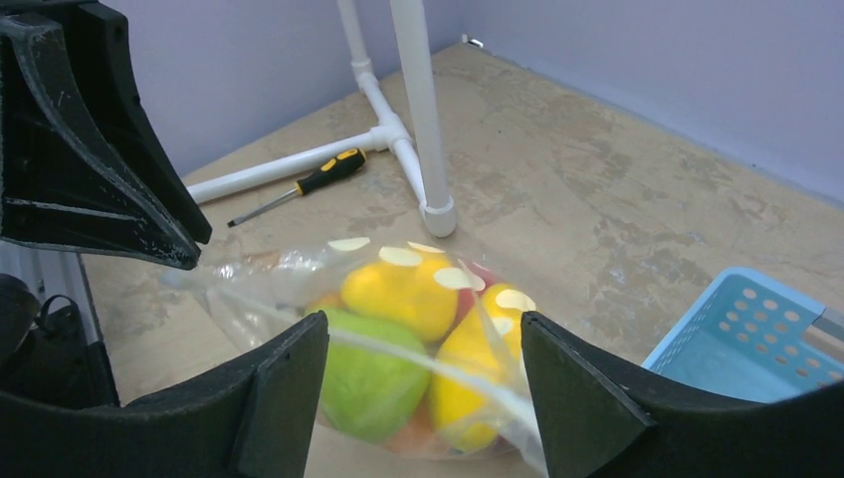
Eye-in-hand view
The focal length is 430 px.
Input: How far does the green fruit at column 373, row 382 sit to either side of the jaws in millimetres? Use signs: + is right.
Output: -30
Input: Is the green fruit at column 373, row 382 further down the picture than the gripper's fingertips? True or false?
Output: True.
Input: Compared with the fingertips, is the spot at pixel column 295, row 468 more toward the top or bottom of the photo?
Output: Bottom.
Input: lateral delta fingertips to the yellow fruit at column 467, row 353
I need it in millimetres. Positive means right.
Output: 24
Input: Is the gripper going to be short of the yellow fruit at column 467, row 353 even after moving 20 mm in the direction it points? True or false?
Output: True.
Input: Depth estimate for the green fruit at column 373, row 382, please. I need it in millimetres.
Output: 246
